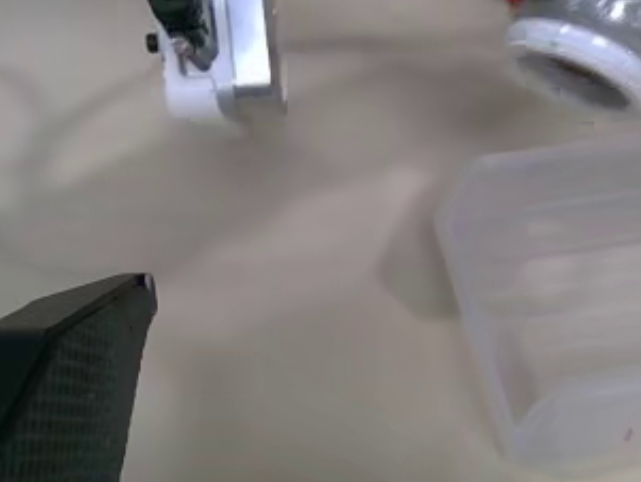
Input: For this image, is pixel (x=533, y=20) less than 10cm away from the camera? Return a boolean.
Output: False
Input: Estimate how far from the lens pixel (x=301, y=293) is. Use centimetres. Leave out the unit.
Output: 29.8
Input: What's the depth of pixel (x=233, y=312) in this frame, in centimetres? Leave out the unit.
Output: 29.6
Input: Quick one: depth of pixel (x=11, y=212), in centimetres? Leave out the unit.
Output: 34.3
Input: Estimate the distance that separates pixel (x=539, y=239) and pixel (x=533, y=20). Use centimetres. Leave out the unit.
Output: 12.4
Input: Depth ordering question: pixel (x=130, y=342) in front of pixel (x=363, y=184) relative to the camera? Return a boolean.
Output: True
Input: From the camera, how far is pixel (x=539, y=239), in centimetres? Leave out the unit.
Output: 30.8
